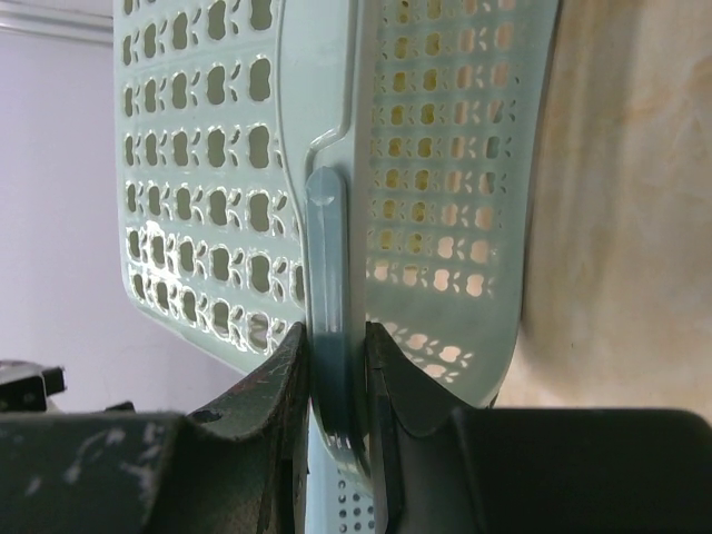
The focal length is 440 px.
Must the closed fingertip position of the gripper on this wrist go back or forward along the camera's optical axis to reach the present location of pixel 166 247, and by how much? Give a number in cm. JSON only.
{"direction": "forward", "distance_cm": 3.4}

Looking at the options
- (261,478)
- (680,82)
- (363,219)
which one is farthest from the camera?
(680,82)

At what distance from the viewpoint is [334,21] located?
0.346 feet

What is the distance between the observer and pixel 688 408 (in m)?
0.174

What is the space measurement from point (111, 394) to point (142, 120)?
61.6 cm

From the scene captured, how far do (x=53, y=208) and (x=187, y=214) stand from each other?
570mm

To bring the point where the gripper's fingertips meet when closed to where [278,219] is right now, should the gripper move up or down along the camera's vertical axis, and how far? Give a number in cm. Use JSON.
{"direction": "up", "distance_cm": 3.8}

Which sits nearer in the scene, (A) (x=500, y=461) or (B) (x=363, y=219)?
(A) (x=500, y=461)

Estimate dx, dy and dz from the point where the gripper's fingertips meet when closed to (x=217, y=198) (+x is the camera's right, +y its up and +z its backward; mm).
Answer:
(-48, 47, -14)

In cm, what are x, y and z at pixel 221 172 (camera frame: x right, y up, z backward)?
(-5.0, 3.6, -16.1)

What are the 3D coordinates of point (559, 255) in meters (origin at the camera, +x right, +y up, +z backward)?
(0.114, 0.009, -0.243)

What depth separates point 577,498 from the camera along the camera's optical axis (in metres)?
0.030

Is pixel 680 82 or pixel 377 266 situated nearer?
pixel 680 82

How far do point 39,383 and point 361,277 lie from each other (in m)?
0.368

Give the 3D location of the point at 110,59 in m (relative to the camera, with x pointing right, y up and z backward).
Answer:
(-0.343, 0.295, -0.602)

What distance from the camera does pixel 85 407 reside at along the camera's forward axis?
66.1 cm

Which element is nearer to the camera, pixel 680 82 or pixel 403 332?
pixel 680 82

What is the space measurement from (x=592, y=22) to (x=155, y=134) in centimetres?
22.2

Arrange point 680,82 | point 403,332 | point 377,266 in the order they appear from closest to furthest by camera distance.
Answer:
point 680,82
point 403,332
point 377,266

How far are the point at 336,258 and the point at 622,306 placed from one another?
0.529 feet

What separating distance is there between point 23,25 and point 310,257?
0.689 meters

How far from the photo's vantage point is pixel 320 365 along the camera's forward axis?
0.118 m

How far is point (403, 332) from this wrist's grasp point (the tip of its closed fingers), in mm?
92

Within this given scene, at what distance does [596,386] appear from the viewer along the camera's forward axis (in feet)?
0.711

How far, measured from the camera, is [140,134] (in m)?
0.189

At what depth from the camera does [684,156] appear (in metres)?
0.176

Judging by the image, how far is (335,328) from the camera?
0.114 metres
